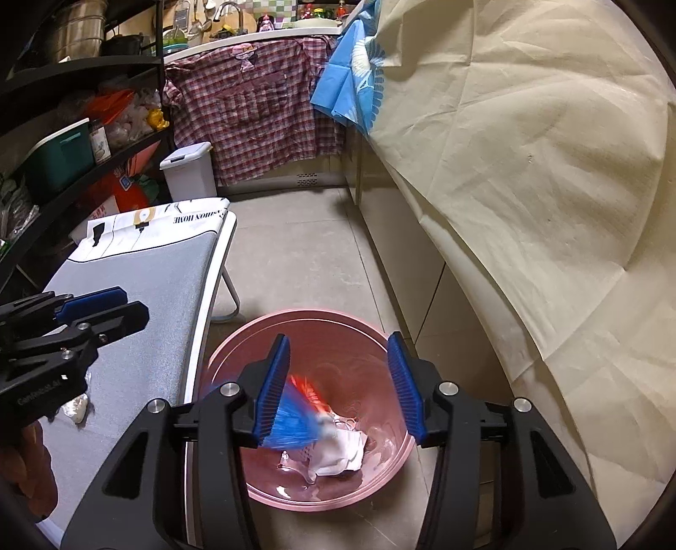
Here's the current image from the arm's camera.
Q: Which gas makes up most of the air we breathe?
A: Nitrogen
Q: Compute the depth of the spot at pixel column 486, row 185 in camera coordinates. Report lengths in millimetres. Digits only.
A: 164
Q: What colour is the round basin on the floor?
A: Pink
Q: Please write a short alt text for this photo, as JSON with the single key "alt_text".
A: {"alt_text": "Gripper jaws above a basin on a tiled floor, beside an ironing board and cluttered shelves"}
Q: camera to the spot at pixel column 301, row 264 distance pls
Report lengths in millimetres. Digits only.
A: 860
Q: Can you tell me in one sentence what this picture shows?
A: A black gripper with blue pads is held over a round basin with a few items in it, in a narrow room with an ironing board on the left, cluttered shelves and a large draped cover on the right.
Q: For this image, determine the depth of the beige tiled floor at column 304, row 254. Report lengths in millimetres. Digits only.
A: 894
